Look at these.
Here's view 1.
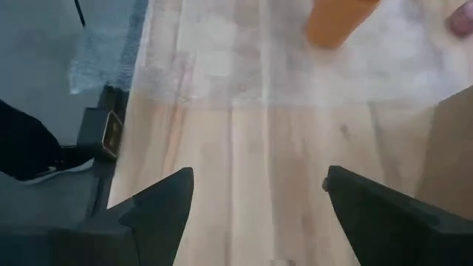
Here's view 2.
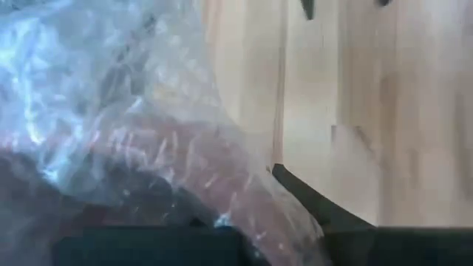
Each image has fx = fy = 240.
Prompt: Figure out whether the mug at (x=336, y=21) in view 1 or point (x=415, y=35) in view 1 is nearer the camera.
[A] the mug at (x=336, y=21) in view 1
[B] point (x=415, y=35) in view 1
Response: A

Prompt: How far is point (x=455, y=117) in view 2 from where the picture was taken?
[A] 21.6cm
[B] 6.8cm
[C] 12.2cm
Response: A

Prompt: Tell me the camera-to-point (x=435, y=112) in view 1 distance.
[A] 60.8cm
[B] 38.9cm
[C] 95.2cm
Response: B

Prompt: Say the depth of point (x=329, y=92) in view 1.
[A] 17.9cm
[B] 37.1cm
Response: B

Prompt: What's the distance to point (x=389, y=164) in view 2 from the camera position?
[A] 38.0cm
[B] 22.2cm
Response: B

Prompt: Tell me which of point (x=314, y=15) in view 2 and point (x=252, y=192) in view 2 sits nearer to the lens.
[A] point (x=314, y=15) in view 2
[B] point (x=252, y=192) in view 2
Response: B

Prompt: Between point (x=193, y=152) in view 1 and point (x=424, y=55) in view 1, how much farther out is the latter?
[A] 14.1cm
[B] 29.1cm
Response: A

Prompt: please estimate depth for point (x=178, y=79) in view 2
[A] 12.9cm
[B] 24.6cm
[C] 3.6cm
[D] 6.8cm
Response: B

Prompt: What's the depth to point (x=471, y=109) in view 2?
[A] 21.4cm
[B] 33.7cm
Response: A

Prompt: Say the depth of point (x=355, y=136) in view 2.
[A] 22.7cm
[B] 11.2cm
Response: A

